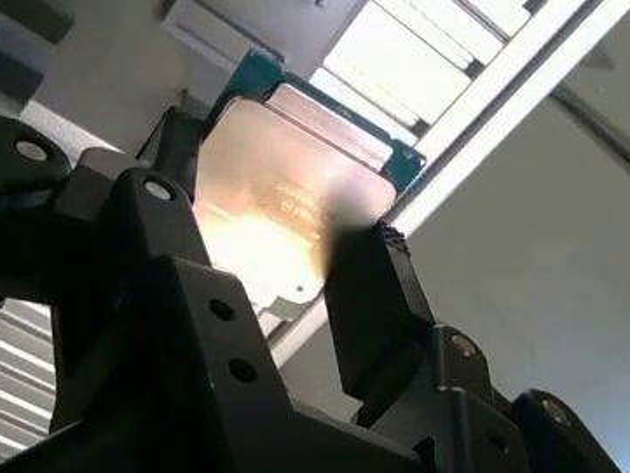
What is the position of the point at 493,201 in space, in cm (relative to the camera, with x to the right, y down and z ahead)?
(34.9, -6.9, 139.4)

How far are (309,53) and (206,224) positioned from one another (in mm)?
203

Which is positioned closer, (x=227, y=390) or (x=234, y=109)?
(x=227, y=390)

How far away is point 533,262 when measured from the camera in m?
1.491

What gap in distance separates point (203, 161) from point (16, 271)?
0.049m

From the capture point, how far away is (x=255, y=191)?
0.142m

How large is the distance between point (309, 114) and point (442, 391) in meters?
0.060

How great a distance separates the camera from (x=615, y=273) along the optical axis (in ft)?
5.008

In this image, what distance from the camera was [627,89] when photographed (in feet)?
4.201

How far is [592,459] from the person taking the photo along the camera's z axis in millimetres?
106

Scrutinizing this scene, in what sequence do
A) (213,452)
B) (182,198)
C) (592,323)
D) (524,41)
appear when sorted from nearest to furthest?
(213,452)
(182,198)
(524,41)
(592,323)

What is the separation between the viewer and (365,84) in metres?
0.349

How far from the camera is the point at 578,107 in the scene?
660 millimetres

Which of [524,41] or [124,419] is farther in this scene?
[524,41]

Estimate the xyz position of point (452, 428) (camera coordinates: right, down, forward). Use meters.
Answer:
(0.018, 0.025, 0.093)

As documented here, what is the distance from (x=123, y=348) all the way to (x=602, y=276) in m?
1.579

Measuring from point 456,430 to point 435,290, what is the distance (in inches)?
56.47

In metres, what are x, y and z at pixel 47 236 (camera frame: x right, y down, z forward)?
(-0.039, 0.000, 0.099)

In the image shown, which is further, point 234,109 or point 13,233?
point 234,109

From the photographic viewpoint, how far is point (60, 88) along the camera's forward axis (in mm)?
327

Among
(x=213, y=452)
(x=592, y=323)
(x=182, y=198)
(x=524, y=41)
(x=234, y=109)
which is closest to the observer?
(x=213, y=452)

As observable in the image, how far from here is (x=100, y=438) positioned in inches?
2.81

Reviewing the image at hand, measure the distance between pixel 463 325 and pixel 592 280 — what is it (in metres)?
0.287
